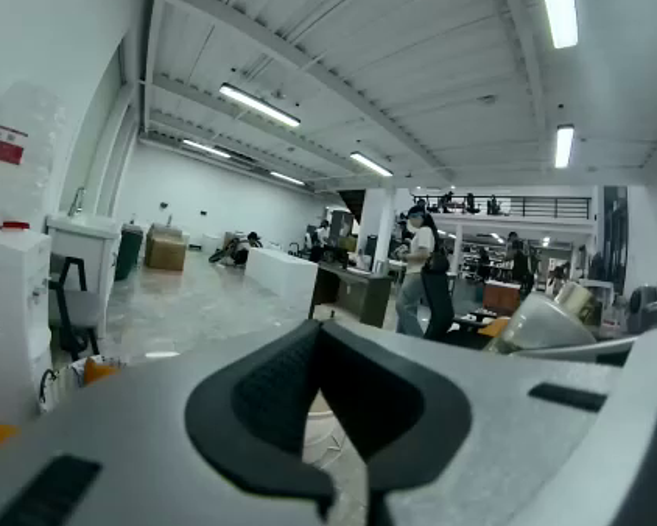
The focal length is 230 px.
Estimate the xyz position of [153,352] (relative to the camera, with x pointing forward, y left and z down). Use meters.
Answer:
(1.470, 1.237, 0.707)

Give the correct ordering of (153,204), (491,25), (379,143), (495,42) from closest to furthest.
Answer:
(491,25), (495,42), (379,143), (153,204)

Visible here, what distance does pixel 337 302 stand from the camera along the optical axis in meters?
3.252

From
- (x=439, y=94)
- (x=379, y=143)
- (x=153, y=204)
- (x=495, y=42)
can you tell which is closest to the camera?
(x=495, y=42)

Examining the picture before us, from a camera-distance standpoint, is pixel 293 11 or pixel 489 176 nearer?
pixel 293 11

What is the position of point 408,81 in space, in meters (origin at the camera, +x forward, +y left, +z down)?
(2.014, -0.920, -1.940)

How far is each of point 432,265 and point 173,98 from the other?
15.166 ft

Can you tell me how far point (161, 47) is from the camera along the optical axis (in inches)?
64.05

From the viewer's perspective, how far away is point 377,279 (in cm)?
249.8

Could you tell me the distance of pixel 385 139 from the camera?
359.6cm

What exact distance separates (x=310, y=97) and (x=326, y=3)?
59.39 inches

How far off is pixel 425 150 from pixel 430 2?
2.868 metres

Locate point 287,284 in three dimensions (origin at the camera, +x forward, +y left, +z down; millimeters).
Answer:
(3774, 654, 345)

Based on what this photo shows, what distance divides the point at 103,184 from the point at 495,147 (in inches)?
251.63

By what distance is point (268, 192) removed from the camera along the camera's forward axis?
548.9cm

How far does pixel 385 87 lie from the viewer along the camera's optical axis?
2.209 m

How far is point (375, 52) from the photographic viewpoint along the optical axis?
165.8cm

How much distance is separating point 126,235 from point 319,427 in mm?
2742

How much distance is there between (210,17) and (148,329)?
2.703 meters

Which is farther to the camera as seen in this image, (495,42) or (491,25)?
(495,42)

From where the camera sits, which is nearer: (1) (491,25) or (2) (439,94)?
(1) (491,25)

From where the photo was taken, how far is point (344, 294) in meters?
3.184

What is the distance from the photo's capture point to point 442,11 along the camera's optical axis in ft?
3.461
